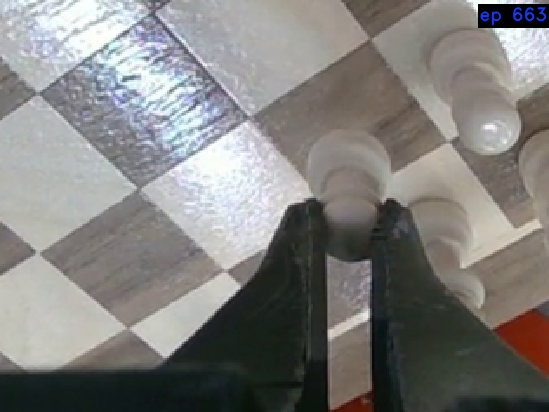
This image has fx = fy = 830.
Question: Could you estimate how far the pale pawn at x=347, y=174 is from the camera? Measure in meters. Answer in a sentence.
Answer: I'd say 0.147 metres.

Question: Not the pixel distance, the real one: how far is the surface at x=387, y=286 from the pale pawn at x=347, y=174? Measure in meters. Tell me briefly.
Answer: roughly 0.046 metres

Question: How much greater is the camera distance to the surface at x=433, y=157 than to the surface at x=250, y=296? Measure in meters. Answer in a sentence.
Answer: I'd say 0.074 metres.

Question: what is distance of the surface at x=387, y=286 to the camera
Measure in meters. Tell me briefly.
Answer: Roughly 0.104 metres from the viewpoint.

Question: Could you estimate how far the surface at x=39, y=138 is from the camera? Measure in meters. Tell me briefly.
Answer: Looks like 0.177 metres.

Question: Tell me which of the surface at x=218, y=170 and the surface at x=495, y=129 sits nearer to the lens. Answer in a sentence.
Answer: It's the surface at x=495, y=129.

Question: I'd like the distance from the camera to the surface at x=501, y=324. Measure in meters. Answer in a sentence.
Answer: That's 0.206 metres.

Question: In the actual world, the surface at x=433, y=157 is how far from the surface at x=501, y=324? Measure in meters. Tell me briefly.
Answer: About 0.055 metres, straight-line.

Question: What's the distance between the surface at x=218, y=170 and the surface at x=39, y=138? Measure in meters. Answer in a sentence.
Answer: My estimate is 0.038 metres.

